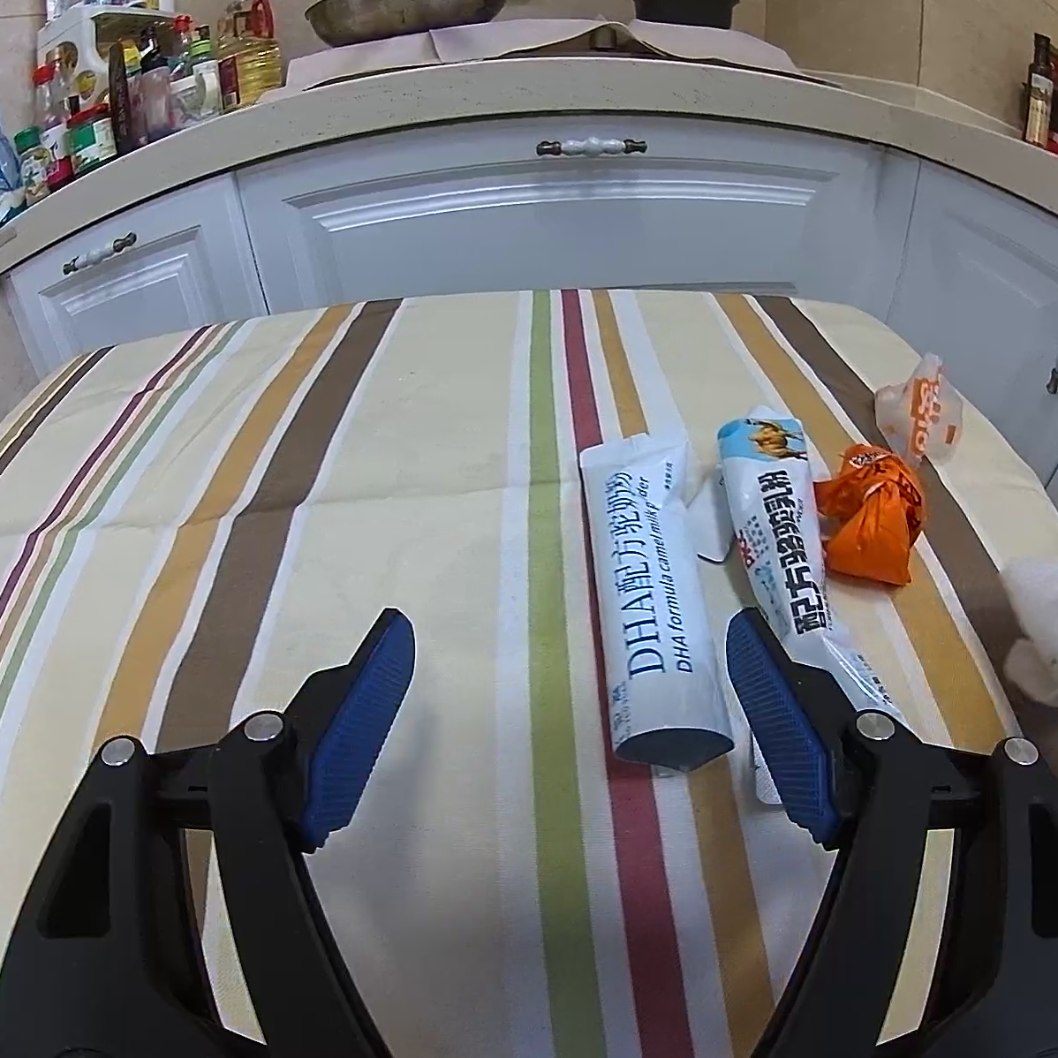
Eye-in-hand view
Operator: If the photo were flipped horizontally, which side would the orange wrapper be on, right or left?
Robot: Left
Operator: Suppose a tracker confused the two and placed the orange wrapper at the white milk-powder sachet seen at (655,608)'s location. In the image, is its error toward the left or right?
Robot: Left
